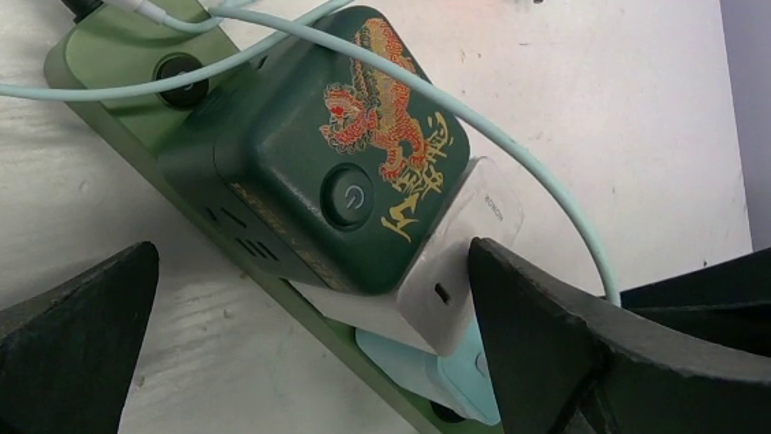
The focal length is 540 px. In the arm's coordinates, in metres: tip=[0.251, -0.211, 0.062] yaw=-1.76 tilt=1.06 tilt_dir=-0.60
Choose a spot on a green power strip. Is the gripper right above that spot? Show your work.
Green power strip: pixel (116, 47)
Spot straight below the gripper: (312, 248)
Error right in the picture ≈ -0.047 m
Error up in the picture ≈ 0.056 m
Picture right, in the arm's axes = (cos(yaw), sin(yaw)) = (cos(-1.76), sin(-1.76)) = (-0.188, -0.982)
Picture up, in the arm's axes = (-sin(yaw), cos(yaw)) = (0.982, -0.188)
Move = error right × picture right + error up × picture up = -0.047 × (-0.188, -0.982) + 0.056 × (0.982, -0.188) = (0.064, 0.036) m
New position = tip + move = (0.251, -0.211) + (0.064, 0.036) = (0.315, -0.175) m
Length of the move = √(0.064² + 0.036²) = 0.073 m
Lined up (within 0.02 m)? 0.073 ≥ 0.02, so no
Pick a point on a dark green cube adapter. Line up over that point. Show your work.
Dark green cube adapter: pixel (320, 170)
Spot straight below the gripper: (312, 248)
Error right in the picture ≈ -0.018 m
Error up in the picture ≈ 0.020 m
Picture right, in the arm's axes = (cos(yaw), sin(yaw)) = (cos(-1.76), sin(-1.76)) = (-0.188, -0.982)
Picture up, in the arm's axes = (-sin(yaw), cos(yaw)) = (0.982, -0.188)
Move = error right × picture right + error up × picture up = -0.018 × (-0.188, -0.982) + 0.020 × (0.982, -0.188) = (0.023, 0.014) m
New position = tip + move = (0.251, -0.211) + (0.023, 0.014) = (0.274, -0.197) m
Length of the move = √(0.023² + 0.014²) = 0.027 m
Lined up to begin with (within 0.02 m)? 0.027 ≥ 0.02, so no
